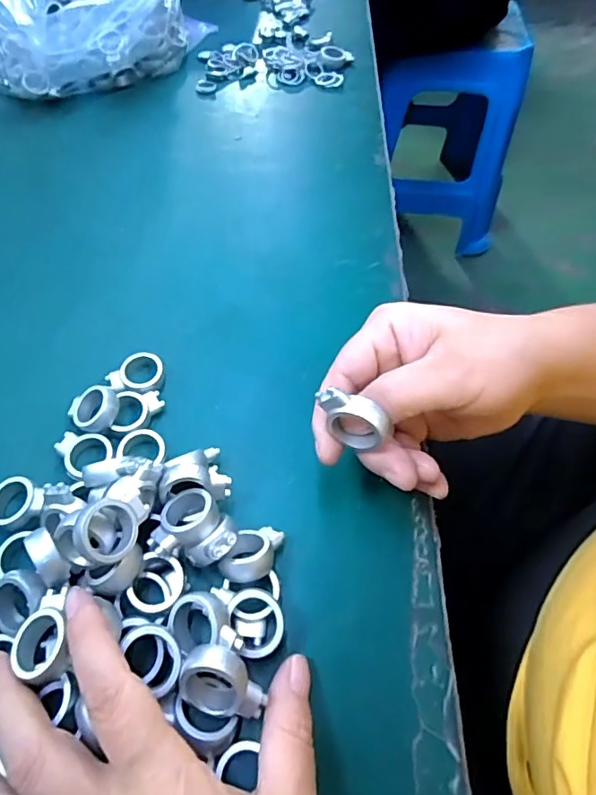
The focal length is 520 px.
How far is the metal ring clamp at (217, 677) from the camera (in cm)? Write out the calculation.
Edge pixels: (178, 693), (264, 693)
Actual size: about 3.4 cm
Size in the image = 264 - 178 = 86 px
Distance = focal length * actual size / size in the image = 520 * 3.4 / 86 = 20.6 cm
